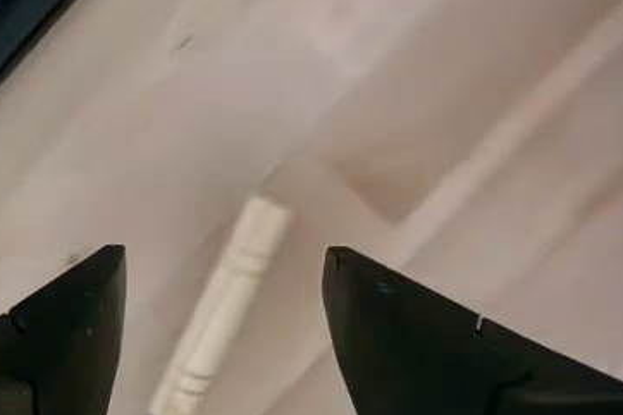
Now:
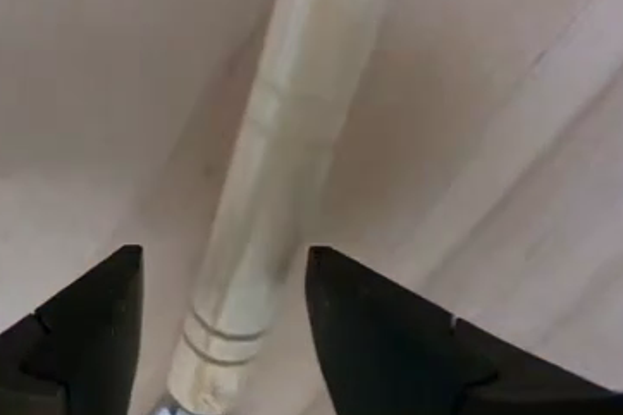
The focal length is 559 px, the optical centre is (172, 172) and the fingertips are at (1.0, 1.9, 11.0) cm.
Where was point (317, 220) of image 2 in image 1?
[249, 322]
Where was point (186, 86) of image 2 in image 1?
[189, 241]
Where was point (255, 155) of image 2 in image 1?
[221, 277]
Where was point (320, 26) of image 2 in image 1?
[260, 221]
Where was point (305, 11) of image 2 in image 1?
[252, 216]
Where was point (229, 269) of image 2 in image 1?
[198, 337]
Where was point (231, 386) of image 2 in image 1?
[188, 409]
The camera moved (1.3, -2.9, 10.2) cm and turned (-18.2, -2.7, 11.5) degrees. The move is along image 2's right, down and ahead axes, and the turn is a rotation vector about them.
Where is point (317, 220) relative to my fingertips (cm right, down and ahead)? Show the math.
Match in image 1: (249, 322)
Lens distortion: small
Without the rotation = (249, 322) rotated by (18.2, 2.7, -11.5) degrees = (284, 122)
Disparity in y = 122 - 220 = -98 px
Pixels from centre = 122 - 172 = -50 px
Depth = (focal length × move down - pixels from centre × move ahead) / disparity = (559 × (-2.9) - (-50) × 10.2) / (-98) = (-1621.1 - (-510)) / (-98) = -1111.1 / (-98) = 11.3 cm
Right of the camera = (x - centre x) × depth / focal length = (317 - 172) × 11.3 / 559 = 2.9 cm
Down from the camera = (y - centre y) × depth / focal length = (220 - 172) × 11.3 / 559 = 1.0 cm
From the fingertips = (right, down, depth) - fingertips = (2.9, 1.0, 11.3) - (1.0, 1.9, 11.0) = (1.9, -0.9, 0.3) cm
Would closing now pinch that exact spot? maybe
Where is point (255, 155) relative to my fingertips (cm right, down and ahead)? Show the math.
Match in image 1: (221, 277)
Lens distortion: small
Without the rotation = (221, 277) rotated by (18.2, 2.7, -11.5) degrees = (249, 84)
Disparity in y = 84 - 155 = -71 px
Pixels from centre = 84 - 172 = -88 px
Depth = (focal length × move down - pixels from centre × move ahead) / disparity = (559 × (-2.9) - (-88) × 10.2) / (-71) = (-1621.1 - (-897.6)) / (-71) = -723.5 / (-71) = 10.2 cm
Right of the camera = (x - centre x) × depth / focal length = (255 - 172) × 10.2 / 559 = 1.5 cm
Down from the camera = (y - centre y) × depth / focal length = (155 - 172) × 10.2 / 559 = -0.3 cm
From the fingertips = (right, down, depth) - fingertips = (1.5, -0.3, 10.2) - (1.0, 1.9, 11.0) = (0.5, -2.2, -0.8) cm
Would closing now pinch that exact spot? no
